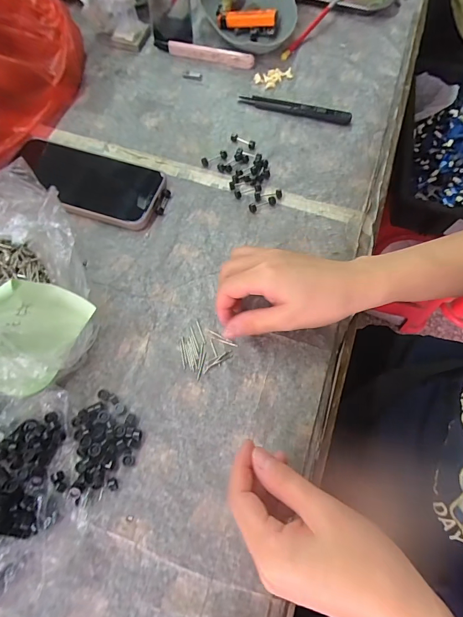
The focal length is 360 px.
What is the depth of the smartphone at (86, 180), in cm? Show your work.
Opposite edges: (20, 154), (170, 196)
Actual span across the line of sight ≈ 16.4 cm
Span in pixels = √((170 - 20)² + (196 - 154)²) = 156 px
Distance = focal length × actual span / span in pixels = 360 × 16.4 / 156 = 37.8 cm
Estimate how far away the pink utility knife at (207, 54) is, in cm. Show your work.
Opposite edges: (159, 44), (254, 63)
Actual span across the line of sight ≈ 13.0 cm
Span in pixels = √((254 - 159)² + (63 - 44)²) = 97 px
Distance = focal length × actual span / span in pixels = 360 × 13.0 / 97 = 48.2 cm
